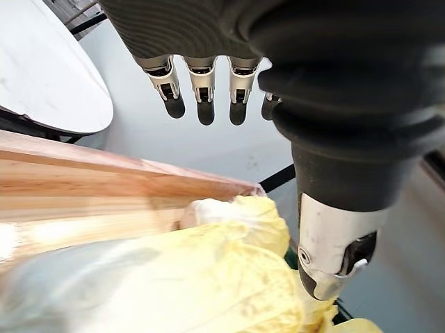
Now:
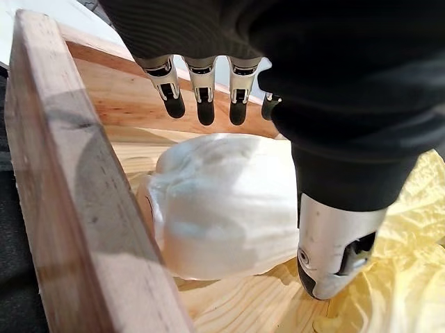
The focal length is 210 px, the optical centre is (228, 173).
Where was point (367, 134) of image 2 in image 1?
on the gripper
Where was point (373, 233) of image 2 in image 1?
on the gripper
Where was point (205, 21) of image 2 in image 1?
on the gripper
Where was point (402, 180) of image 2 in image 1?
on the gripper
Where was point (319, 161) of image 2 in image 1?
on the gripper
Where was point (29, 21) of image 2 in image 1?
out of view
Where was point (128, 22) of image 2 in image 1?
on the gripper
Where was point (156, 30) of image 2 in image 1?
on the gripper
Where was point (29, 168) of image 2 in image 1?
out of view
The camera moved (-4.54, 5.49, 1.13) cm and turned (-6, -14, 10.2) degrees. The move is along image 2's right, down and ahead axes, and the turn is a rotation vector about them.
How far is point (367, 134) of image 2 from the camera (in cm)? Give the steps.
Same point in image 1: it moves with the camera, so can't triangulate
Estimated depth ≈ 5.0 cm
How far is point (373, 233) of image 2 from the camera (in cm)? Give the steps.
Same point in image 1: it moves with the camera, so can't triangulate
Estimated depth ≈ 7.4 cm
